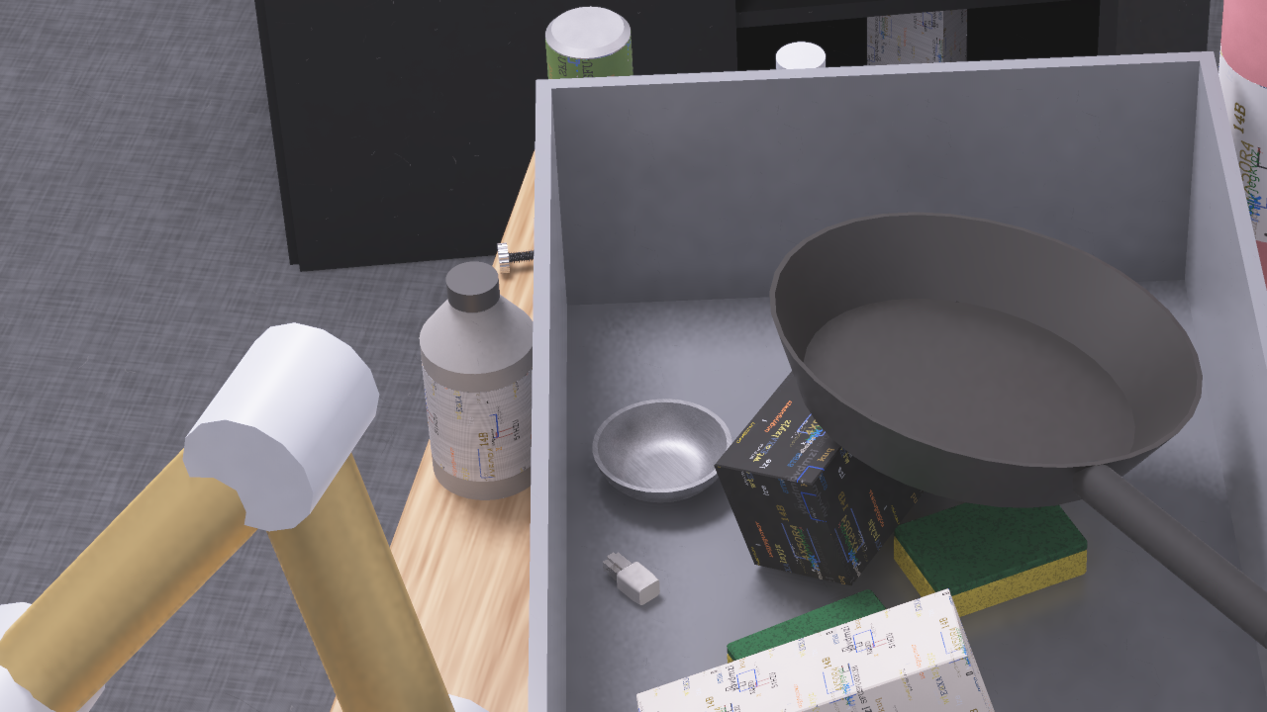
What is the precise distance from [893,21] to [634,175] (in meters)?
1.187

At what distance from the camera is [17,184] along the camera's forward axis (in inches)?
136.65

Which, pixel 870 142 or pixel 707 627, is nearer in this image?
pixel 707 627

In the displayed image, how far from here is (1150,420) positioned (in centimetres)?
202.2

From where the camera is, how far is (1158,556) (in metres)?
1.866

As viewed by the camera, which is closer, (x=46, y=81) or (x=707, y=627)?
(x=707, y=627)

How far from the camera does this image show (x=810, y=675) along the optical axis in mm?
1833

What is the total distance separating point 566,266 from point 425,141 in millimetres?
1012

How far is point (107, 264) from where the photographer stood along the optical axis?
337.4 cm

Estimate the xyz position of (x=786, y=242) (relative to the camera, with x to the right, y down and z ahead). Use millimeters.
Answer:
(93, -69, 2263)

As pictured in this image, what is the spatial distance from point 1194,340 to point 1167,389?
22.1 centimetres

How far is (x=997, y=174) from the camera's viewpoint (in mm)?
2231

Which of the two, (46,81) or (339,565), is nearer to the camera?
(339,565)

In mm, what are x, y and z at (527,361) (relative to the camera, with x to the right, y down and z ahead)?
(-61, 3, 2117)

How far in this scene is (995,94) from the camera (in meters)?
2.192

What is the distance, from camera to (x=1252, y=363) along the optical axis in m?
2.017

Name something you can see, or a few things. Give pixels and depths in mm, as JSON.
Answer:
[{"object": "pan", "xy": [999, 375], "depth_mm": 2052}, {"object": "plug", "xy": [632, 578], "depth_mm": 2087}]

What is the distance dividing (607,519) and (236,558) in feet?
3.220
